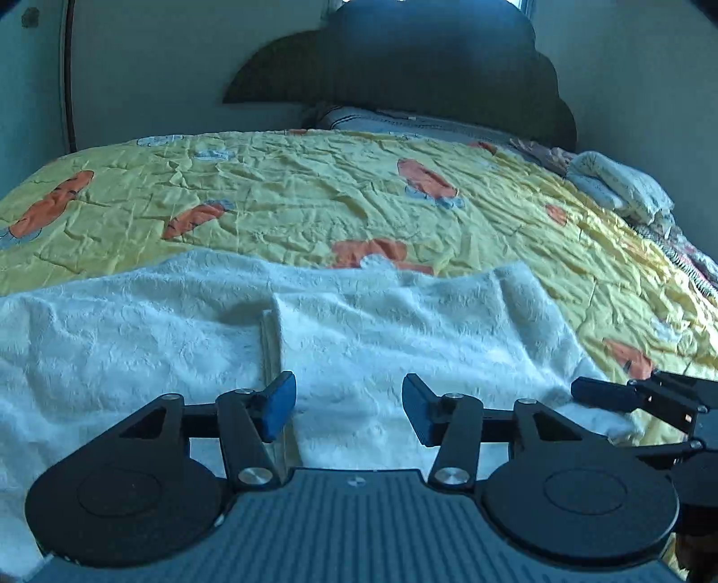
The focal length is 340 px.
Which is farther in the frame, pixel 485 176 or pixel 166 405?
pixel 485 176

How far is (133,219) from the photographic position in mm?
309

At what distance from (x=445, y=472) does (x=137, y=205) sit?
0.423 metres

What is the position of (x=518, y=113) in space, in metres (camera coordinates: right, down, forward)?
(0.910, -1.058, 1.500)

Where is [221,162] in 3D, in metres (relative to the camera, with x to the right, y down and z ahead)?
(-0.204, -0.214, 0.453)

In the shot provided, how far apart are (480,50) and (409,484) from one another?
1.822m

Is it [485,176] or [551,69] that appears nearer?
[485,176]

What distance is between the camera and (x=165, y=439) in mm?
65

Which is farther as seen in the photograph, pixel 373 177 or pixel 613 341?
pixel 373 177

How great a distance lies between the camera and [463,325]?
0.783ft

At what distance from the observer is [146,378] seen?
0.164 meters

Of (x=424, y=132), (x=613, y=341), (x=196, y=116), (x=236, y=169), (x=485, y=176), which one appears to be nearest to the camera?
(x=613, y=341)

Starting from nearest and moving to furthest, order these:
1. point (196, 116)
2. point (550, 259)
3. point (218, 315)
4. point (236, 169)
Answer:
point (218, 315), point (550, 259), point (236, 169), point (196, 116)

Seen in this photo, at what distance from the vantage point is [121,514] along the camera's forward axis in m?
0.040

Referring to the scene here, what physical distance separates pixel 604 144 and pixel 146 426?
8.001 ft

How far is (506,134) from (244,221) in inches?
69.00

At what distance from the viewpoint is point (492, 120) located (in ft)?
4.910

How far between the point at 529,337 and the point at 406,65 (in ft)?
4.779

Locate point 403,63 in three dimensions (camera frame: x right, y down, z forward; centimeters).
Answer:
(21.4, -105.7, 120.1)

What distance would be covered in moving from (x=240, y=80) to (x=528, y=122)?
1.547m

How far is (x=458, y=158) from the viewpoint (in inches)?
26.63

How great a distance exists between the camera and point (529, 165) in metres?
0.741

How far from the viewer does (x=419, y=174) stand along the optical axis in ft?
1.749
